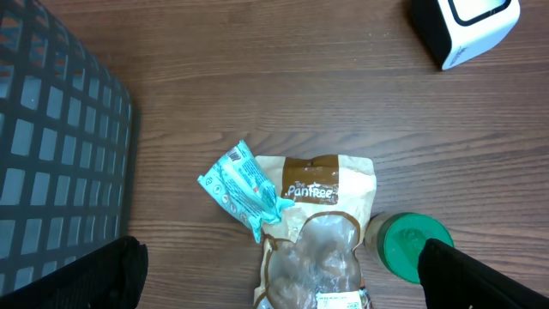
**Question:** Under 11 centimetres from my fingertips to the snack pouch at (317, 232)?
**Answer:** No

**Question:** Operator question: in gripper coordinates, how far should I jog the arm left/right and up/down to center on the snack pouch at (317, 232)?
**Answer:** Right: 5.1 centimetres; down: 15.4 centimetres

